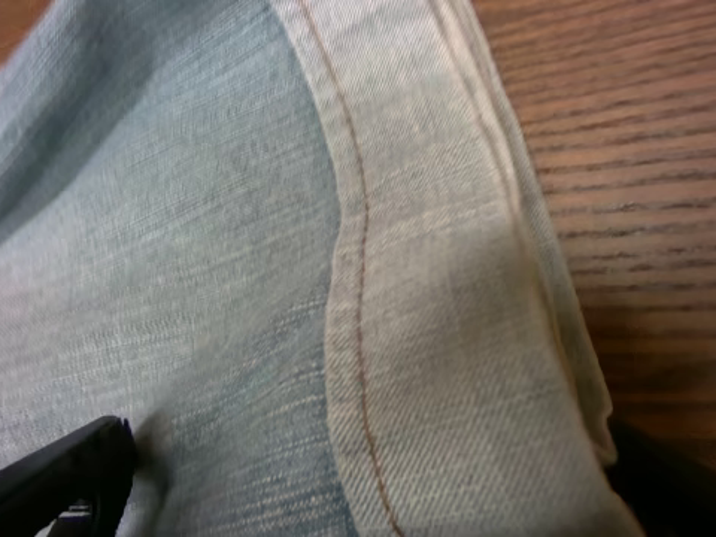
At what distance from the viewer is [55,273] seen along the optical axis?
0.463 feet

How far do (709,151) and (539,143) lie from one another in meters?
0.033

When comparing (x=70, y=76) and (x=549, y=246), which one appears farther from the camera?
(x=70, y=76)

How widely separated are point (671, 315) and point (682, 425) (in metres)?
0.021

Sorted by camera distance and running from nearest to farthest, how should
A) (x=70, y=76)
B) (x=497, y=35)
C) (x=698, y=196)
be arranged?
1. (x=698, y=196)
2. (x=497, y=35)
3. (x=70, y=76)

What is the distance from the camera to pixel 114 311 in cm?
13.1

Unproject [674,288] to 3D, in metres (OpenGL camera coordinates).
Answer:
(0.063, -0.004, -0.096)

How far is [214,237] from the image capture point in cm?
12.7

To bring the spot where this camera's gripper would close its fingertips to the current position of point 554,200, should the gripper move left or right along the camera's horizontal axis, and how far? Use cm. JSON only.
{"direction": "right", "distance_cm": 4.4}

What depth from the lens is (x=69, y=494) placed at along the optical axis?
0.075 metres

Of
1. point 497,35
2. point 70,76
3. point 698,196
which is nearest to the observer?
point 698,196

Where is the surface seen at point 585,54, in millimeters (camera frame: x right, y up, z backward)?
(51, 48, -107)

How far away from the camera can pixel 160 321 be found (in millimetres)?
125

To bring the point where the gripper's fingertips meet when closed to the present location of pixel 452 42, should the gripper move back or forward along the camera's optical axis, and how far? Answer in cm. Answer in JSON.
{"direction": "forward", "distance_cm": 2.0}

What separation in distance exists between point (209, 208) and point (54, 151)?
0.060 metres

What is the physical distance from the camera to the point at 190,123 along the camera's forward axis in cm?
13.7

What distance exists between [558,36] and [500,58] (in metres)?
0.013

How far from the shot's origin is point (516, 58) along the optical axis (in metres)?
0.113

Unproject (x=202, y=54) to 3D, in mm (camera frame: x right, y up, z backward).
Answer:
(-45, 61, -138)

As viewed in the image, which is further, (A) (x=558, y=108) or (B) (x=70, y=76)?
(B) (x=70, y=76)

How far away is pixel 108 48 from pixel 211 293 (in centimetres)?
7.9

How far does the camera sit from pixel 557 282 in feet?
0.334

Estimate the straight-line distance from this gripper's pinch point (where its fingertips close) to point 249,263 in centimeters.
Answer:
5.1

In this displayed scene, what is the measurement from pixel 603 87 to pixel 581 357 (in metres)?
0.059

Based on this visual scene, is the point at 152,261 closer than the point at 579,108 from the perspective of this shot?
No

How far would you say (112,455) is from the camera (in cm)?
8.8

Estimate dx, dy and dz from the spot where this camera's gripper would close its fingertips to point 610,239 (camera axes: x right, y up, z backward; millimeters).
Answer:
(53, 41, -7)
